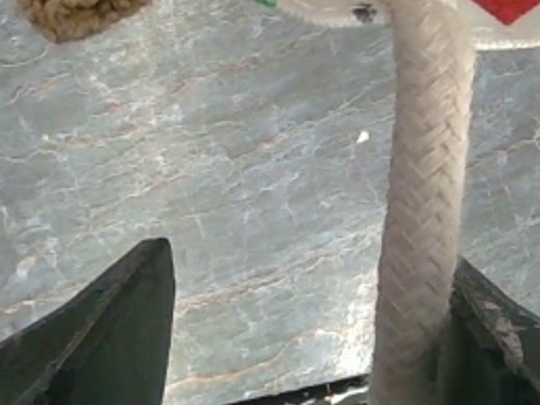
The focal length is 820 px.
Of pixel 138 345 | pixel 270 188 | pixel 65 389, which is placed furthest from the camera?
pixel 270 188

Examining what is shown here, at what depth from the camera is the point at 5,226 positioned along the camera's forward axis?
0.265 m

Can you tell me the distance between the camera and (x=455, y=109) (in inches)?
3.87

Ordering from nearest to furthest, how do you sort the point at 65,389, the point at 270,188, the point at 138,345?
the point at 65,389 → the point at 138,345 → the point at 270,188

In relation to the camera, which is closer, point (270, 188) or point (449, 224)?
point (449, 224)

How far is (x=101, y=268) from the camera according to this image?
0.288 metres

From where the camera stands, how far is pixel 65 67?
243mm

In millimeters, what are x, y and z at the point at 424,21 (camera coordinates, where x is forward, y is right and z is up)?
(97, 19, 22)

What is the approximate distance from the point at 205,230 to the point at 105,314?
18.9cm

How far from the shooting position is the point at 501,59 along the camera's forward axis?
305mm

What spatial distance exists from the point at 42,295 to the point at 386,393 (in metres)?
0.198

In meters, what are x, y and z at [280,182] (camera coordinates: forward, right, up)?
(0.297, 0.004, 0.008)

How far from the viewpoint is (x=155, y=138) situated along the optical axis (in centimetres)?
26.8

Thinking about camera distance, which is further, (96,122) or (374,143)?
(374,143)

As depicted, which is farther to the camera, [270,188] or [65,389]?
[270,188]

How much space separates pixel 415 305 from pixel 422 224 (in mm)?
11

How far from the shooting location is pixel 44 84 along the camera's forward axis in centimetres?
24.4

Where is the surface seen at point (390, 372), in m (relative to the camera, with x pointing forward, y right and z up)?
(0.108, 0.016, -0.022)

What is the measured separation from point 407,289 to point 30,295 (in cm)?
20.7

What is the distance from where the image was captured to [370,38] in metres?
0.278

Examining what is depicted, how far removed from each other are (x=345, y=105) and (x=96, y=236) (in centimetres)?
9.8

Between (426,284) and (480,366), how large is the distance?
0.012 m

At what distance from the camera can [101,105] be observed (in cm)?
25.5
